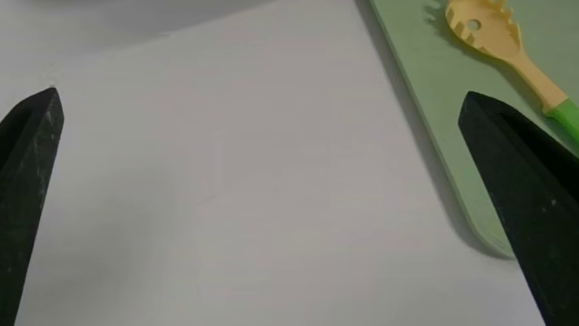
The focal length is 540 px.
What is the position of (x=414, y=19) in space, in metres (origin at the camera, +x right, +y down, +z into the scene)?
(0.086, -0.101, 0.383)

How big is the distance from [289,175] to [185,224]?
7.5cm

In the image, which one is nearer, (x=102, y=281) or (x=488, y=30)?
(x=102, y=281)

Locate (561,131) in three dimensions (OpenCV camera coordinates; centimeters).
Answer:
(17.1, -2.1, 36.1)

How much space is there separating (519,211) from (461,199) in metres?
0.242

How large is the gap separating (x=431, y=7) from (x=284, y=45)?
0.349 ft

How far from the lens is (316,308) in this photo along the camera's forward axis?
1.098 ft

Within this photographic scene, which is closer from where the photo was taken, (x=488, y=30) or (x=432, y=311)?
(x=432, y=311)

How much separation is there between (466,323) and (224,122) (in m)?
0.192

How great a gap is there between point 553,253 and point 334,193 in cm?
25.4

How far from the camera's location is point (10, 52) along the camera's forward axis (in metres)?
0.381

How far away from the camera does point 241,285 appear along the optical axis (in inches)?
13.32

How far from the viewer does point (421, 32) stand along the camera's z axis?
380 millimetres

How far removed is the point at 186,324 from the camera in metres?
0.332

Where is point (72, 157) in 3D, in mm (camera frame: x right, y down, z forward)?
(-152, -4, 360)

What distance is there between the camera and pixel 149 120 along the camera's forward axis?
1.203 feet

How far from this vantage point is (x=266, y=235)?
1.136 feet

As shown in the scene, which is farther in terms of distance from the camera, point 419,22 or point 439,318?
point 419,22

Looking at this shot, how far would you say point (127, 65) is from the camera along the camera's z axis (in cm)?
37.8

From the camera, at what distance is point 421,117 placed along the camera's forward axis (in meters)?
0.361

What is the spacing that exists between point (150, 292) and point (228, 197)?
0.255 feet
